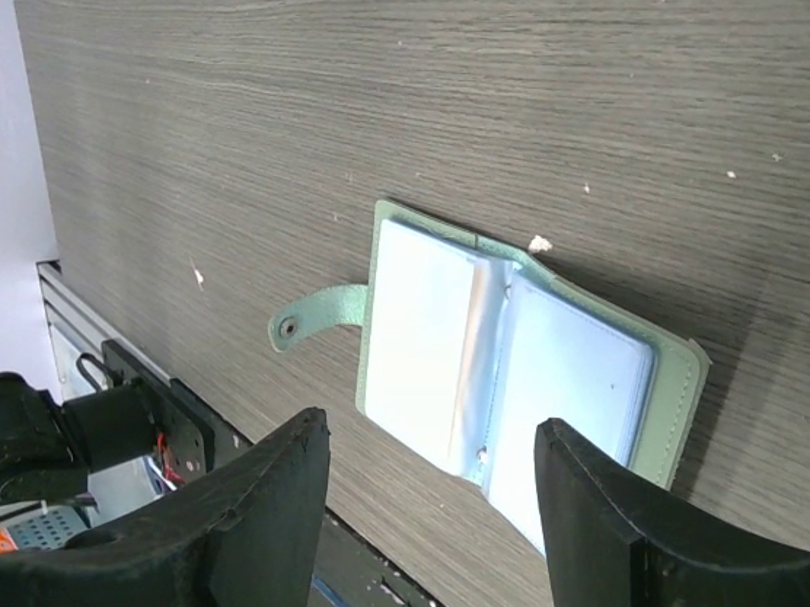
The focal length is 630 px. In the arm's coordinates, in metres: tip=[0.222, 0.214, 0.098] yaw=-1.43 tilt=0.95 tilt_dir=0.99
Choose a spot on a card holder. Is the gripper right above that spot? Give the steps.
Card holder: pixel (497, 352)
Where the gripper would land: (585, 362)
Offset right in the image ~ -0.046 m
Offset up in the image ~ -0.011 m
Image right, in the arm's axes = (cos(yaw), sin(yaw)) = (cos(-1.43), sin(-1.43)) = (0.140, -0.990)
Image up, in the arm's axes = (-sin(yaw), cos(yaw)) = (0.990, 0.140)
Move = offset right * image right + offset up * image up = -0.046 * (0.140, -0.990) + (-0.011) * (0.990, 0.140) = (-0.017, 0.044) m
New position = tip + move = (0.222, 0.214) + (-0.017, 0.044) = (0.205, 0.258) m
Distance to move = sqrt((-0.017)**2 + 0.044**2) = 0.047 m
Lined up (within 0.02 m)? 0.047 >= 0.02, so no
